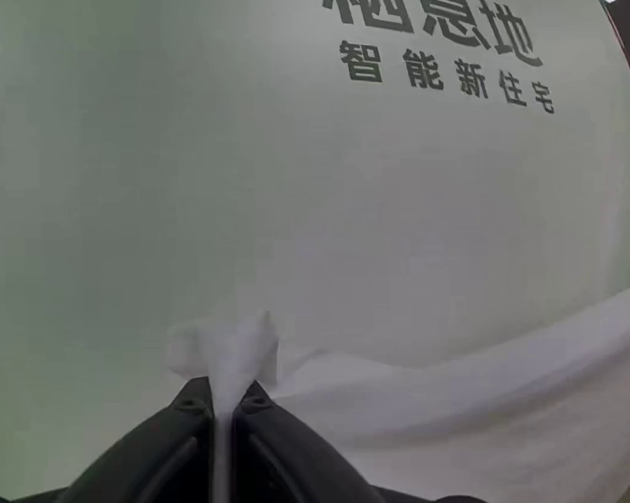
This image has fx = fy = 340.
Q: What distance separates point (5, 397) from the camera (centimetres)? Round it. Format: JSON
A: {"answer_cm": 18}
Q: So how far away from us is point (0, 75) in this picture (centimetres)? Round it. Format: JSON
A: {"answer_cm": 18}
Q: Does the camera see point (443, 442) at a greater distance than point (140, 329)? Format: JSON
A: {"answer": true}
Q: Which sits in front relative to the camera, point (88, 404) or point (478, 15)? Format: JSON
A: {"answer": "point (88, 404)"}
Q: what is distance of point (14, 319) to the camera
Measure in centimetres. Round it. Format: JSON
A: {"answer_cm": 19}
